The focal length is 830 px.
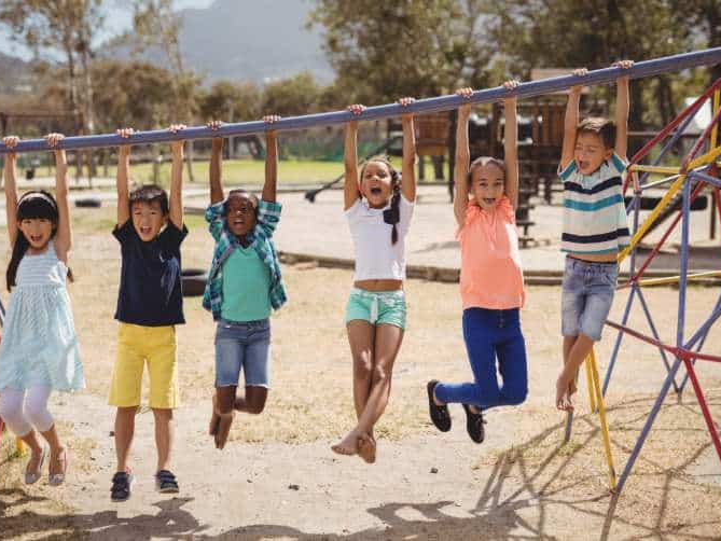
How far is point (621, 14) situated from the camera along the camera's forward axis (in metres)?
35.0

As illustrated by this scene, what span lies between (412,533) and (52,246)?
2.51 metres

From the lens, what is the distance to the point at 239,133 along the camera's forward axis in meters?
4.78

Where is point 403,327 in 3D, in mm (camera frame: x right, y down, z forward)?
(238, 313, 4609)

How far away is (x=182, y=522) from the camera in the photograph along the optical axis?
173 inches

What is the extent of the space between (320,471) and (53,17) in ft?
116

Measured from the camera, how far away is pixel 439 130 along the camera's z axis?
77.4 ft

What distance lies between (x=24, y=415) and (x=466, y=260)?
2.54m

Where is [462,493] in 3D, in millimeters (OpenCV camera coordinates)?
(589, 1280, 4797)

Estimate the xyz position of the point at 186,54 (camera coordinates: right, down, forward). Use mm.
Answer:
(-7313, -9106, 35002)

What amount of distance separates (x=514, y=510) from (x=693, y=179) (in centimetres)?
206

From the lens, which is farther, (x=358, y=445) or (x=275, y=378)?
(x=275, y=378)

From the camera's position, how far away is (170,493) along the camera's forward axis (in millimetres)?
4378

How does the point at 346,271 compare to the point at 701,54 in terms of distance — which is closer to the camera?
the point at 701,54

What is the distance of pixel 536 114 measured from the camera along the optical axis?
52.5 ft

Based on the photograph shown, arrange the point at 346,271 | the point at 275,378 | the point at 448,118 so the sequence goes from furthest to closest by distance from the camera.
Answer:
the point at 448,118 → the point at 346,271 → the point at 275,378

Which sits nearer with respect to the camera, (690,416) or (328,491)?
(328,491)

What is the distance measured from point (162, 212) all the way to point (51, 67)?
38256 millimetres

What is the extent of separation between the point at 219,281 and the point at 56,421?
219cm

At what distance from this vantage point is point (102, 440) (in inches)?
225

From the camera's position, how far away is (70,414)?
6246 mm

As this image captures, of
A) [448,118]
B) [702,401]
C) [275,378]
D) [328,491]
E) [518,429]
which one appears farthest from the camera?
[448,118]

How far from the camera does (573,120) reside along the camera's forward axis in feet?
15.4
